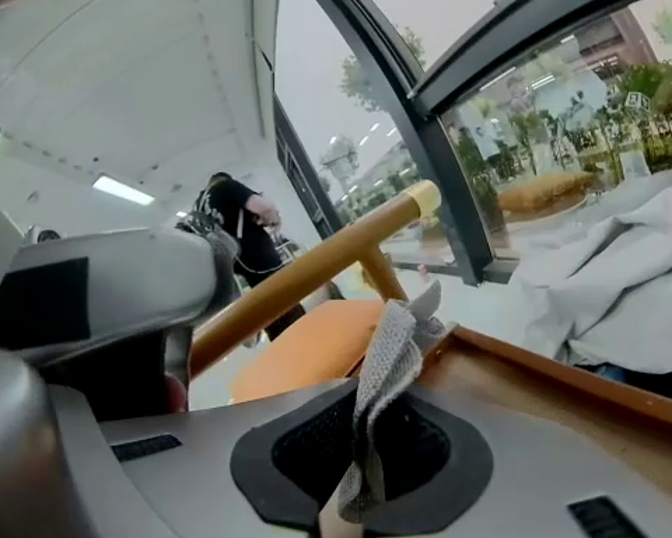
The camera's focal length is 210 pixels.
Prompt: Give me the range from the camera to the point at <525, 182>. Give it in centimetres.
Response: 43.5 centimetres

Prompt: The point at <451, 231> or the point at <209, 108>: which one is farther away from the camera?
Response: the point at <209, 108>

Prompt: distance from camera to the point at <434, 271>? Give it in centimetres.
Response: 93.9 centimetres

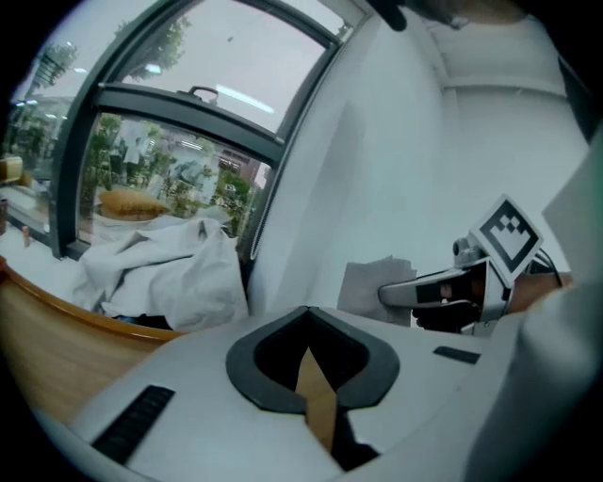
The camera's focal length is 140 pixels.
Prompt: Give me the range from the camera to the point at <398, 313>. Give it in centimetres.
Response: 15.4 centimetres

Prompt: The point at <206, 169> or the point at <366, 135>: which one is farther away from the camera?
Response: the point at <206, 169>

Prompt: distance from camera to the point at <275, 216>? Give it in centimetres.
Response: 46.5 centimetres

